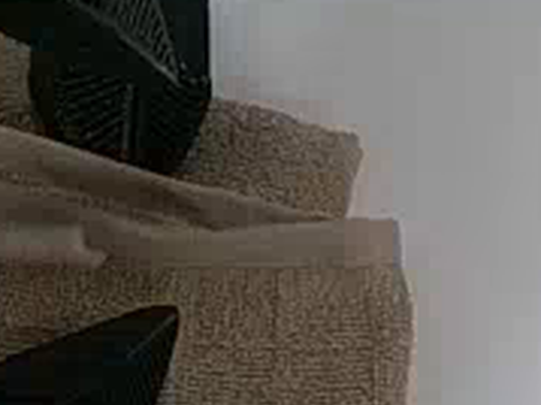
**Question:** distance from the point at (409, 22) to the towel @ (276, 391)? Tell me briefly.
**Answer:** Just about 198 mm.

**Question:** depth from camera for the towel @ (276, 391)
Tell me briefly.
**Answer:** About 217 mm from the camera.

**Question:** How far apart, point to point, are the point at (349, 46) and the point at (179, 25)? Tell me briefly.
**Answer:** Close to 98 mm.

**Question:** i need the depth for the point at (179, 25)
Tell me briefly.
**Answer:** 238 mm or so.

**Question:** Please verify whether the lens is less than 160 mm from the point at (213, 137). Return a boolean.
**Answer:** false

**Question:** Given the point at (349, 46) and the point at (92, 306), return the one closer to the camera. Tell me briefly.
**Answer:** The point at (92, 306), by the look of it.

